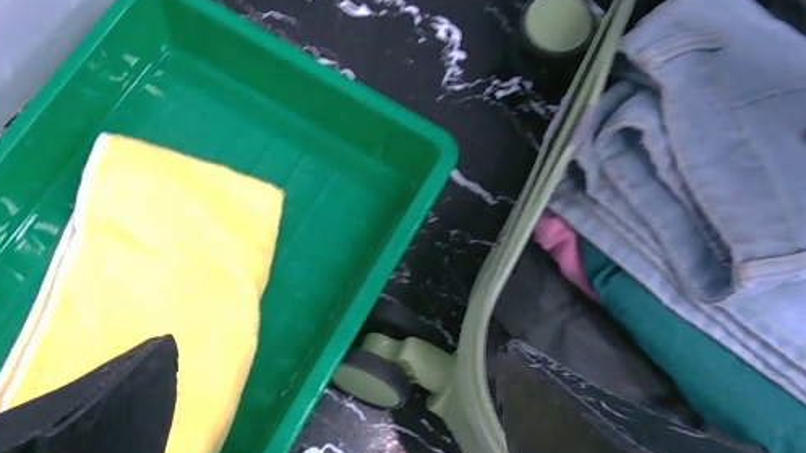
For alignment with the soft yellow cloth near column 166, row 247, is a rightward move of the end effector required? (yes/no)
no

For alignment with the teal garment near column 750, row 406, is a rightward move of the end effector required? (yes/no)
yes

What's the distance to the soft yellow cloth from the camera position? Tell me briefly.
I'd say 15.7 inches.

